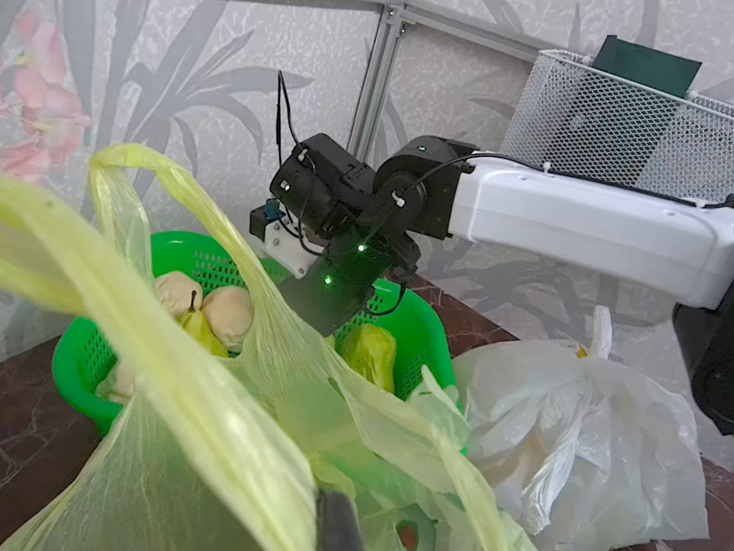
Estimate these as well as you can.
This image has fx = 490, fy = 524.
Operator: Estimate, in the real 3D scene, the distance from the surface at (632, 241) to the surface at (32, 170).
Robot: Around 361 mm.
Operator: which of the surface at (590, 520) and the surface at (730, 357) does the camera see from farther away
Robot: The surface at (590, 520).
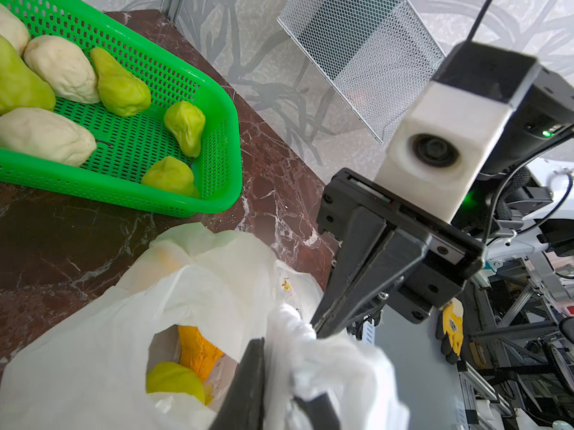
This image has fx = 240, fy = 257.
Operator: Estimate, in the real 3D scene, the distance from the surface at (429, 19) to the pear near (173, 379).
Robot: Around 735 mm.
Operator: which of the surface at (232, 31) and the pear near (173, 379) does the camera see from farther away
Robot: The surface at (232, 31).
